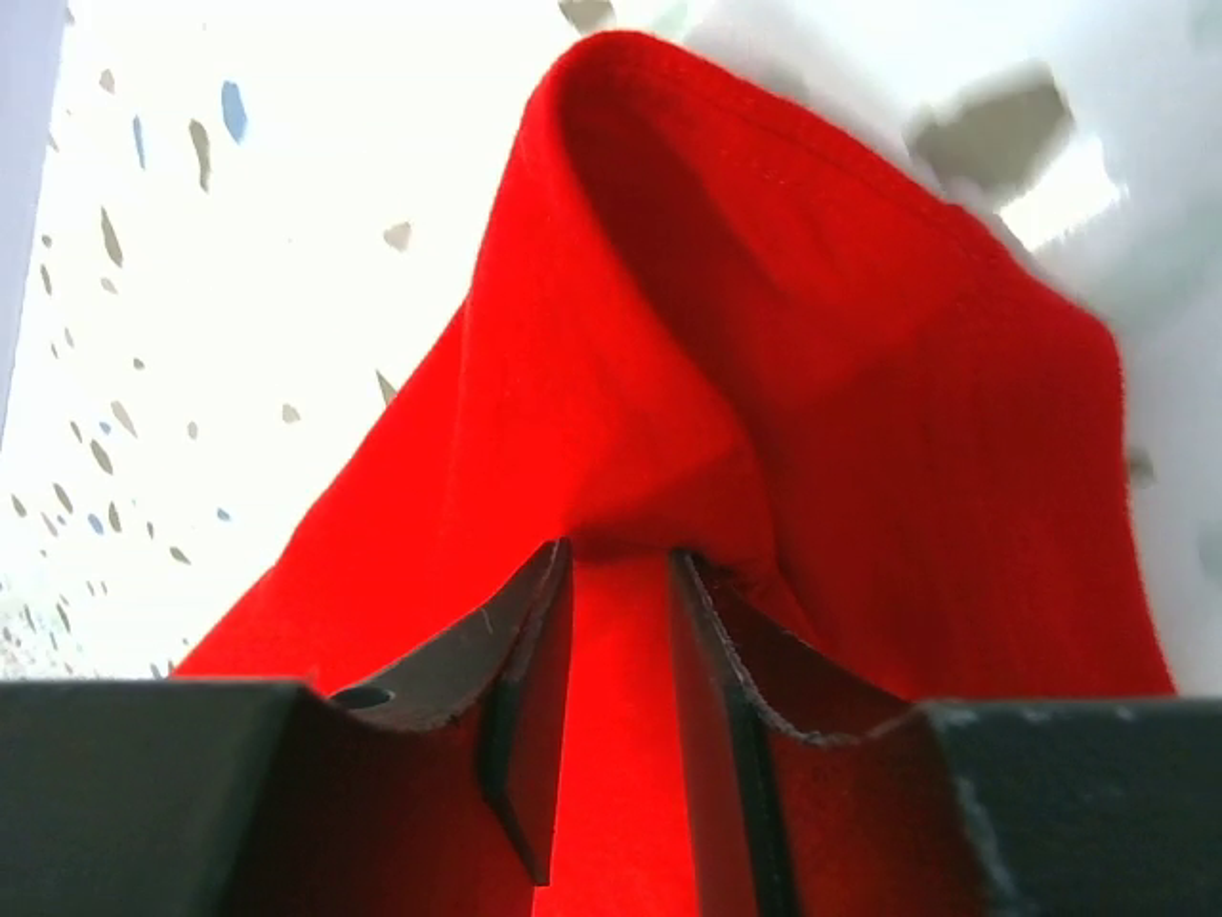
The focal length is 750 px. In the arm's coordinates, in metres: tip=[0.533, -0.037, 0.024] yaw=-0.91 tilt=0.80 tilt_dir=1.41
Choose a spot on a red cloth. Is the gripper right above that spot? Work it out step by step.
Red cloth: at (728, 342)
Spot straight below the gripper: (619, 560)
Gap right in the picture ~ 0.021 m
Gap up in the picture ~ 0.045 m
Picture right, in the arm's axes = (cos(yaw), sin(yaw)) = (cos(-0.91), sin(-0.91)) = (0.614, -0.790)
Picture up, in the arm's axes = (-sin(yaw), cos(yaw)) = (0.790, 0.614)
Move = gap right * picture right + gap up * picture up = 0.021 * (0.614, -0.790) + 0.045 * (0.790, 0.614) = (0.048, 0.011) m
New position = tip + move = (0.533, -0.037) + (0.048, 0.011) = (0.581, -0.026) m
Distance to move = sqrt(0.048**2 + 0.011**2) = 0.049 m
Lined up (within 0.02 m)? 0.049 >= 0.02, so no
